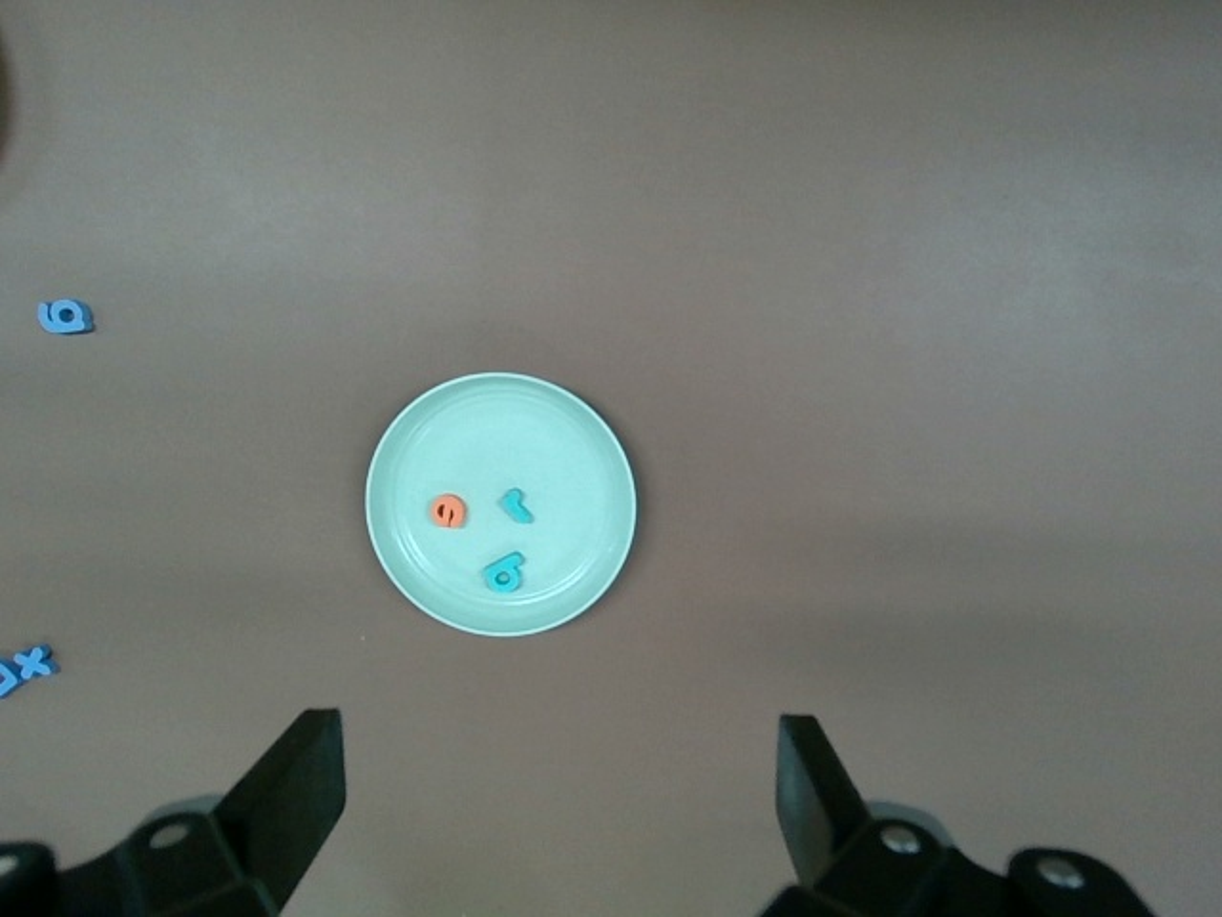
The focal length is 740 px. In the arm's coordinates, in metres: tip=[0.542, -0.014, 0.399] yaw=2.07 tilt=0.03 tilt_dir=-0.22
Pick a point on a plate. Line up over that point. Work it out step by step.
Plate: pixel (499, 488)
Going straight down, the gripper lands at: (605, 470)
Error right in the picture ≈ -0.081 m
Error up in the picture ≈ -0.014 m
Picture right, in the arm's axes = (cos(yaw), sin(yaw)) = (cos(2.07), sin(2.07)) = (-0.479, 0.878)
Picture up, in the arm's axes = (-sin(yaw), cos(yaw)) = (-0.878, -0.479)
Move = error right × picture right + error up × picture up = -0.081 × (-0.479, 0.878) + (-0.014) × (-0.878, -0.479) = (0.051, -0.064) m
Target = tip + move = (0.542, -0.014) + (0.051, -0.064) = (0.593, -0.078) m
Distance to move = √(0.051² + (-0.064)²) = 0.082 m
Lined up before the move (within 0.02 m)? 0.082 ≥ 0.02, so no
